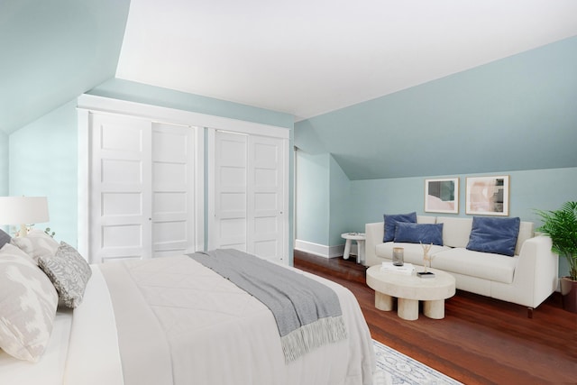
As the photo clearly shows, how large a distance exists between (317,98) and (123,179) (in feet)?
8.50

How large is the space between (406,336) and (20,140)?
4.22 metres

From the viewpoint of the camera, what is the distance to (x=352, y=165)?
561 cm

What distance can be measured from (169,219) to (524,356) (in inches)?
144

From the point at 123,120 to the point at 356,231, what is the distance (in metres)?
4.46

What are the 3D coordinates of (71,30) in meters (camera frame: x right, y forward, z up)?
(-1.36, 1.84, 1.01)

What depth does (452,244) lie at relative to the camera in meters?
4.20

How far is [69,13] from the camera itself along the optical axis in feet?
5.46

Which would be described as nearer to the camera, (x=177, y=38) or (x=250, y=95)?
(x=177, y=38)

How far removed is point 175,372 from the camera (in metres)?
1.15

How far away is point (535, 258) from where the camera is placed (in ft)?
9.46

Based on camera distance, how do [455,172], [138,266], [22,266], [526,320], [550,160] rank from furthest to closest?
[455,172] → [550,160] → [526,320] → [138,266] → [22,266]

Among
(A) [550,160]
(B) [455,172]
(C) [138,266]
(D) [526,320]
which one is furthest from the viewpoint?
(B) [455,172]

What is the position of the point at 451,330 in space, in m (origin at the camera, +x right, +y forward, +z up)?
(1.45, 2.62, -1.23)

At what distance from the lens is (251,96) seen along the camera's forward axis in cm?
382

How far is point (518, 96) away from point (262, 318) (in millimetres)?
3405

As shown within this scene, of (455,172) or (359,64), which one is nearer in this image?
(359,64)

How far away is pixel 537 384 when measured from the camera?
6.15 ft

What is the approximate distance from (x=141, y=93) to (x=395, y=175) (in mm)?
4095

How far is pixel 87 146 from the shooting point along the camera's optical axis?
3.12m

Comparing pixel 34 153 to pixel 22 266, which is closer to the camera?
pixel 22 266

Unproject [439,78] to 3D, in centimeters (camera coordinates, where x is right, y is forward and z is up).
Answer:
(168, 328, 126)

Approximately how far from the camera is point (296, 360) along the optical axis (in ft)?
4.83
